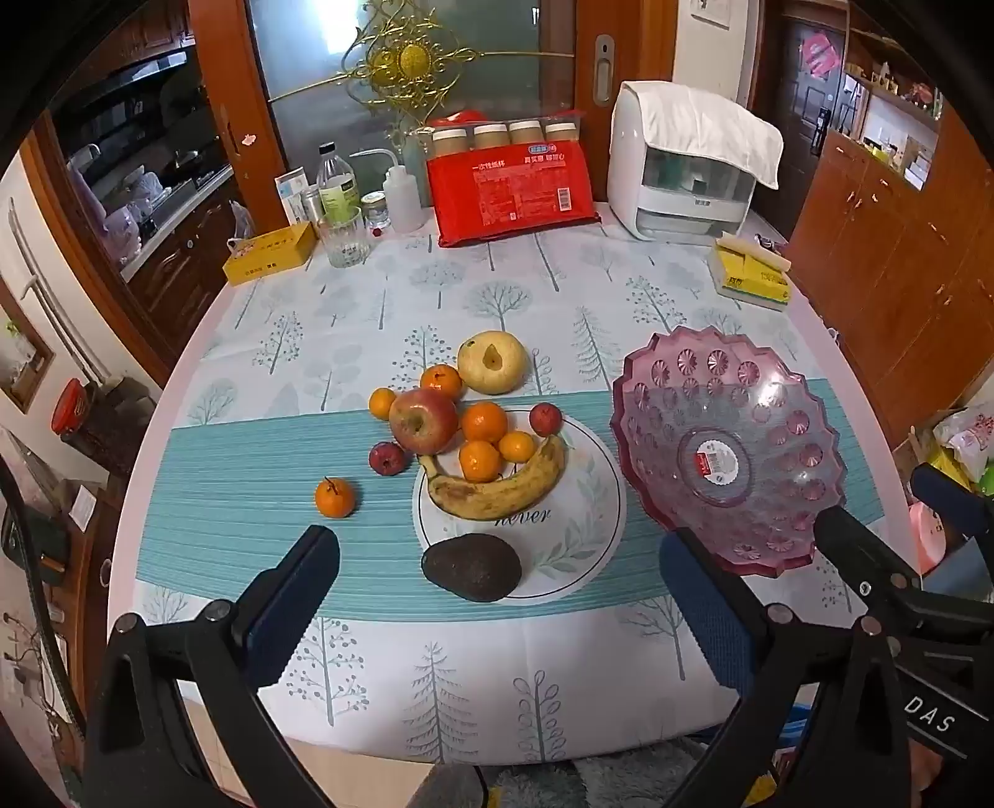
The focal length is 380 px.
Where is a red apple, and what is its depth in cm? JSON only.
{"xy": [424, 419], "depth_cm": 34.5}
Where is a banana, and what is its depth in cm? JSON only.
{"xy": [497, 491], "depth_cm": 33.1}
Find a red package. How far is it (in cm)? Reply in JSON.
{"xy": [513, 192], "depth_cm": 54.5}
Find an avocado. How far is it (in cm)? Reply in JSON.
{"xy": [471, 567], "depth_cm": 27.5}
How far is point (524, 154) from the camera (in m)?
0.51
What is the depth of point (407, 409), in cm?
34.4
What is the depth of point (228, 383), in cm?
46.1
